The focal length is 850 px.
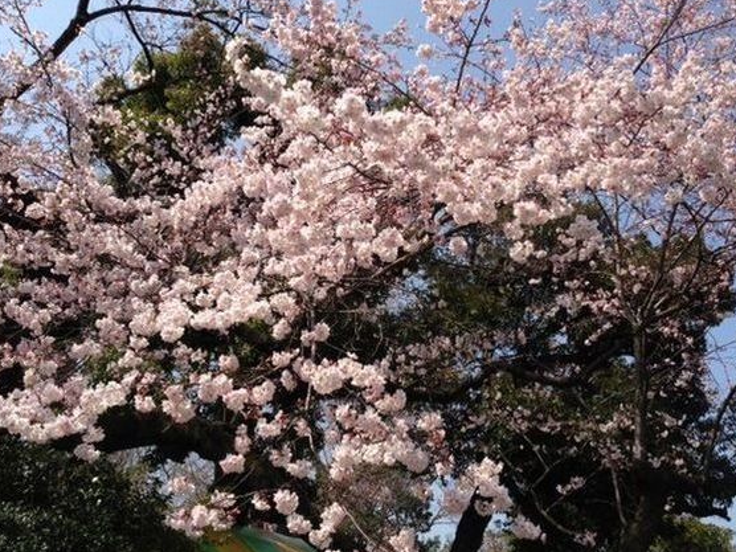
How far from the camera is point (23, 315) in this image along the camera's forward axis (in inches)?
273

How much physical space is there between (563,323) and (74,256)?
7.15m

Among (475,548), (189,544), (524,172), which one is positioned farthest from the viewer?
(475,548)

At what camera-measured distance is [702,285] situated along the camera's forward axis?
6833 mm

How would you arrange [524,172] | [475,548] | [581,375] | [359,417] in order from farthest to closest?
[475,548] > [581,375] > [359,417] > [524,172]

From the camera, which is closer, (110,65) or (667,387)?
(110,65)

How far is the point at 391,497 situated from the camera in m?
13.0

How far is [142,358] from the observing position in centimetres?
680

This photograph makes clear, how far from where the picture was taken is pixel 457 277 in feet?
37.4

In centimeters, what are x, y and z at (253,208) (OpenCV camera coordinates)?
(-103, -61, 770)

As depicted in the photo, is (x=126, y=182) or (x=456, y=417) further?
(x=456, y=417)

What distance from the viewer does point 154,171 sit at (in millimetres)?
9234

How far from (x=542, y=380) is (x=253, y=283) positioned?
3.54 metres

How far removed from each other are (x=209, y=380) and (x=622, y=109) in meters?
3.03

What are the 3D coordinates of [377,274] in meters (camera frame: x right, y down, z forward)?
(0.06, -0.01, 5.23)

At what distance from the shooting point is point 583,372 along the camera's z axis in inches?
334

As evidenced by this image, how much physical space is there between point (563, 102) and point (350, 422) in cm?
231

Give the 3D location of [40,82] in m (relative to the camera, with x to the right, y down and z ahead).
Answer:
(-2.85, -1.68, 7.42)

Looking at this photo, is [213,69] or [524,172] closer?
[524,172]

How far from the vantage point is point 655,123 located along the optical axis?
4.52m

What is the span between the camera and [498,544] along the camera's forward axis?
900 inches

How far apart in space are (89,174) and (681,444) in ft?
29.1

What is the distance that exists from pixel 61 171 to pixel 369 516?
725 cm
